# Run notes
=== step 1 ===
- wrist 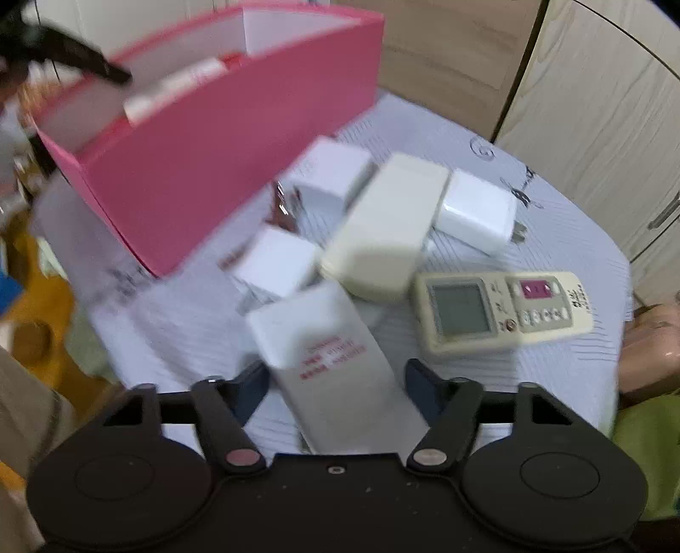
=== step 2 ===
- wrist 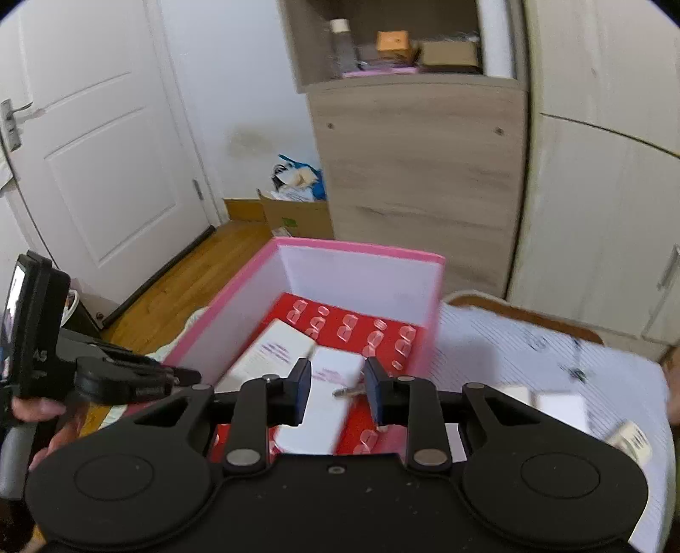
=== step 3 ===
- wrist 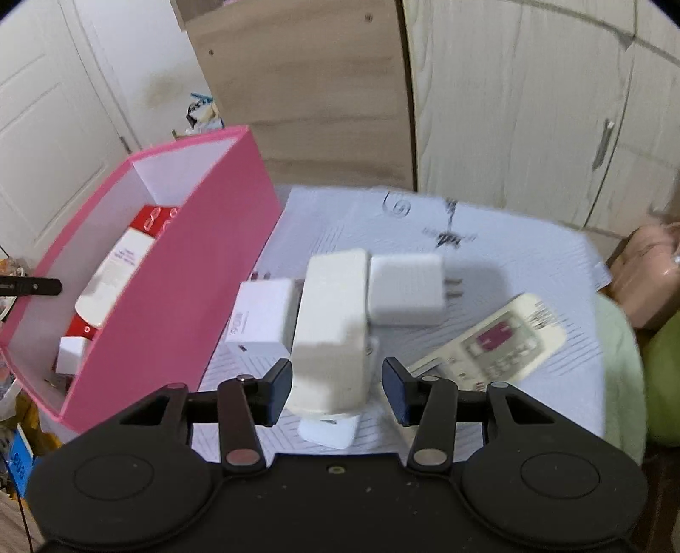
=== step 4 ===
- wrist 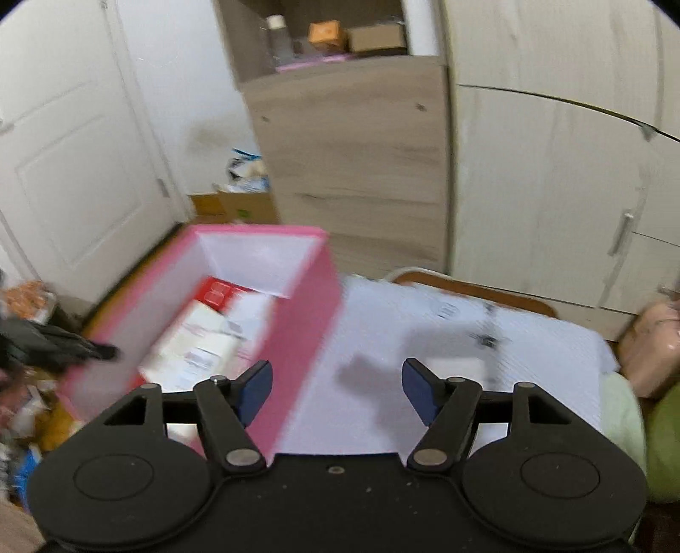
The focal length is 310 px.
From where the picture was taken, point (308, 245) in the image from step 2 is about 14.7 inches away.
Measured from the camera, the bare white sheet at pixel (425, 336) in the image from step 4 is 13.4 inches away.
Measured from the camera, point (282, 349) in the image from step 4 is 10.6 inches away.
